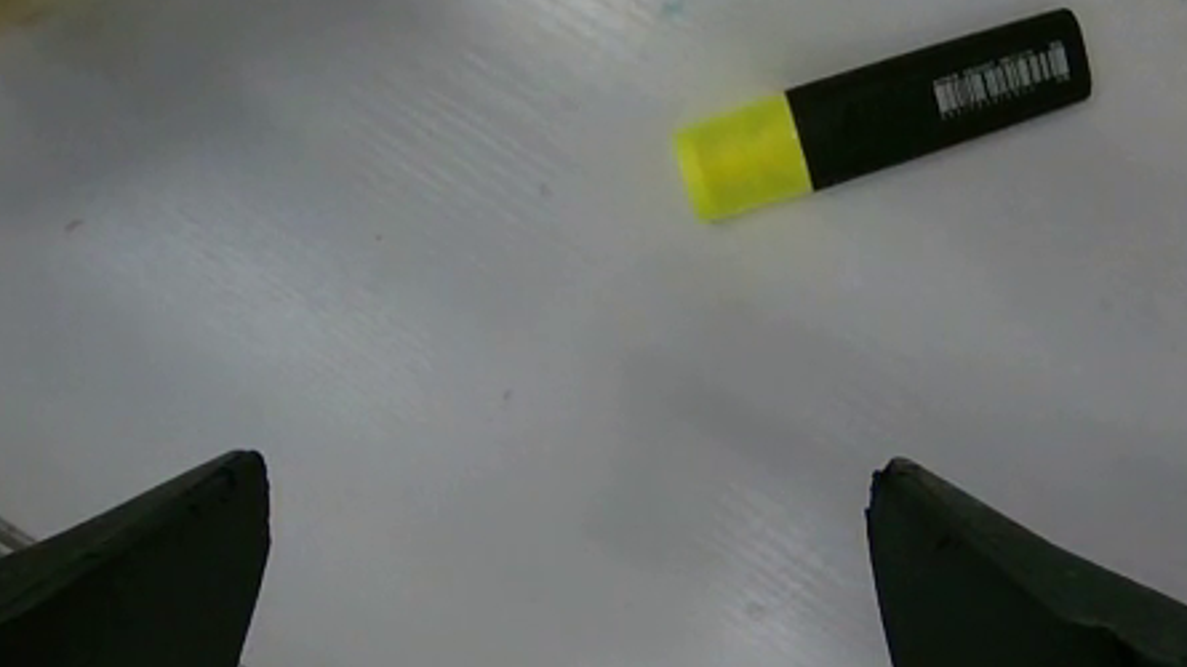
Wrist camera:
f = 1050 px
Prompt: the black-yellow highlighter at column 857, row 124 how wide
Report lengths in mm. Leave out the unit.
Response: 25

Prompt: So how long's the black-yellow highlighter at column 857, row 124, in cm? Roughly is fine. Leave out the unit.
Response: 10

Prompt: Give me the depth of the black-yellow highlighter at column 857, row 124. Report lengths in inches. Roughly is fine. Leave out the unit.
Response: 10

